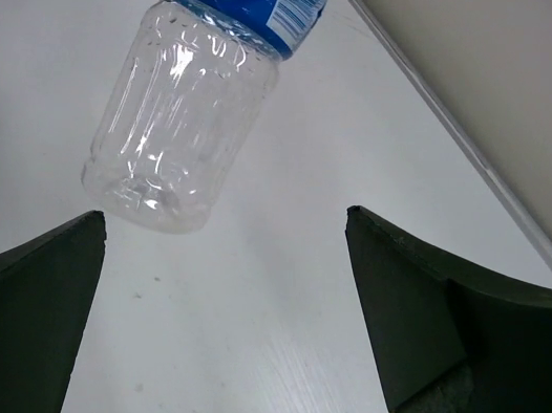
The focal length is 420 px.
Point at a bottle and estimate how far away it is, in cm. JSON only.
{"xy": [199, 72], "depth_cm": 17.2}
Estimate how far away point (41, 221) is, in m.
0.48
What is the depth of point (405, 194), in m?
0.57
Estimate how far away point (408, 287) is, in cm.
9.4
